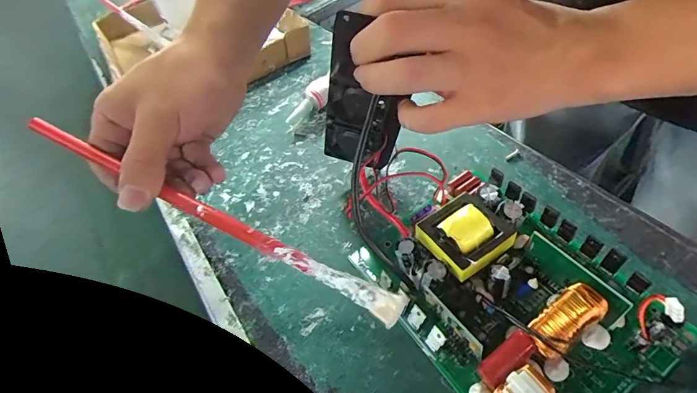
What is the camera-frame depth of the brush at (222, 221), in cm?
24.1
